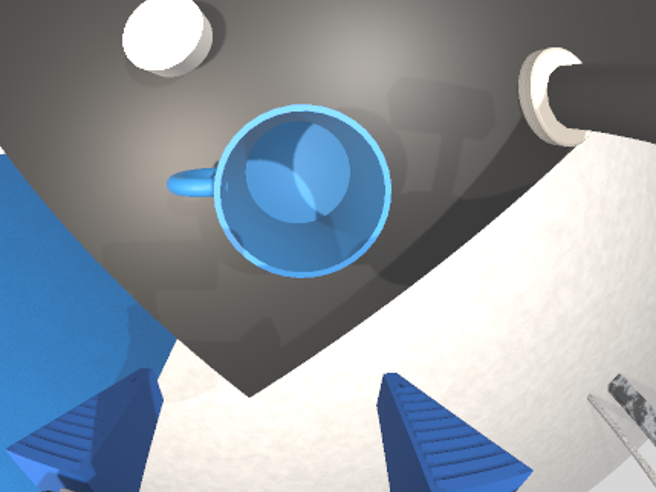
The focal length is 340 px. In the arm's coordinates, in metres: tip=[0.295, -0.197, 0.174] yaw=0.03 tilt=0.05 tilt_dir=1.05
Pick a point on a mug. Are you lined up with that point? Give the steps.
Mug: at (297, 190)
Spot straight below the gripper: (279, 238)
Offset right in the picture: about 0.014 m
Offset up in the picture: about 0.039 m
Picture right, in the arm's axes = (cos(yaw), sin(yaw)) = (cos(0.03), sin(0.03)) = (1.000, 0.030)
Picture up, in the arm's axes = (-sin(yaw), cos(yaw)) = (-0.030, 1.000)
Move = offset right * picture right + offset up * picture up = 0.014 * (1.000, 0.030) + 0.039 * (-0.030, 1.000) = (0.013, 0.039) m
New position = tip + move = (0.295, -0.197) + (0.013, 0.039) = (0.308, -0.158) m
Length of the move = sqrt(0.013^2 + 0.039^2) = 0.041 m
Lined up (within 0.02 m)? 0.041 >= 0.02, so no
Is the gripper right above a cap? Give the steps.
Cap: at (167, 35)
Spot straight below the gripper: (279, 238)
Offset right in the picture: about -0.071 m
Offset up in the picture: about 0.154 m
Picture right, in the arm's axes = (cos(yaw), sin(yaw)) = (cos(0.03), sin(0.03)) = (1.000, 0.030)
Picture up, in the arm's axes = (-sin(yaw), cos(yaw)) = (-0.030, 1.000)
Move = offset right * picture right + offset up * picture up = -0.071 * (1.000, 0.030) + 0.154 * (-0.030, 1.000) = (-0.076, 0.152) m
New position = tip + move = (0.295, -0.197) + (-0.076, 0.152) = (0.219, -0.045) m
Length of the move = sqrt((-0.076)^2 + 0.152^2) = 0.170 m
Lined up (within 0.02 m)? 0.170 >= 0.02, so no
